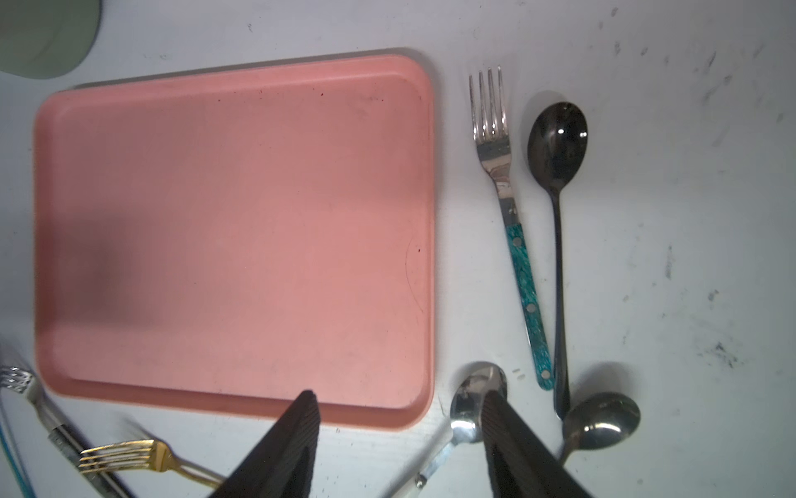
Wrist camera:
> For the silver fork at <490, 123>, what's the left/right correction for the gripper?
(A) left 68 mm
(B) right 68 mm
B
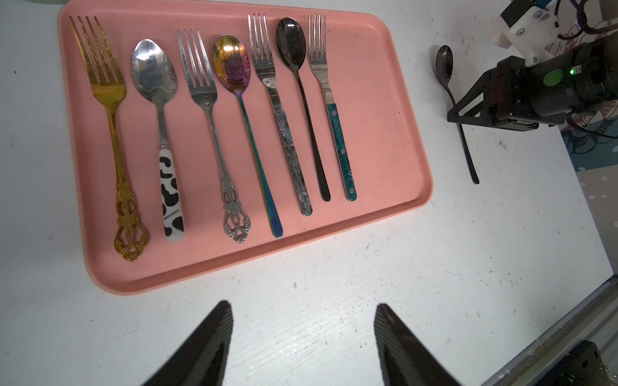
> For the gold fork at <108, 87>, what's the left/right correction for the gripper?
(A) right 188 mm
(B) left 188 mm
B
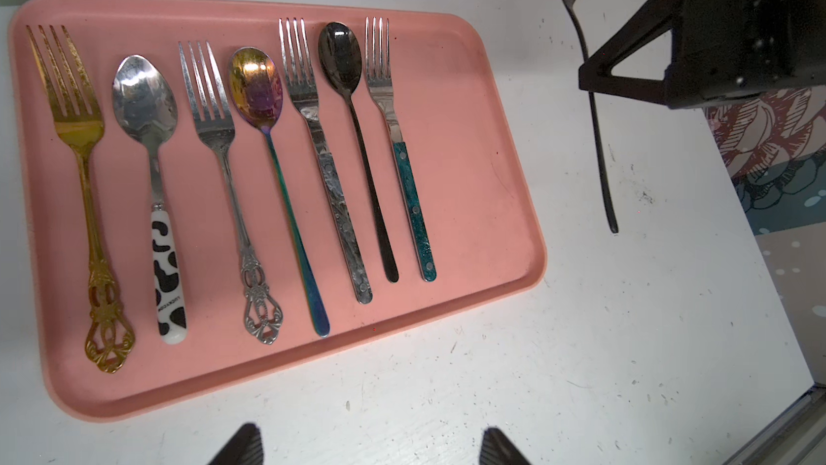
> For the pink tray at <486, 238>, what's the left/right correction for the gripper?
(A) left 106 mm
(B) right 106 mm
B
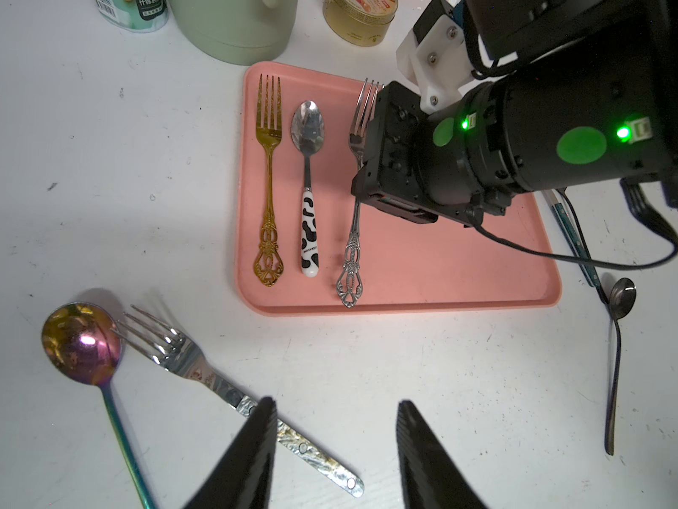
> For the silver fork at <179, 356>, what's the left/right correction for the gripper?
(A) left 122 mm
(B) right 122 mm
A
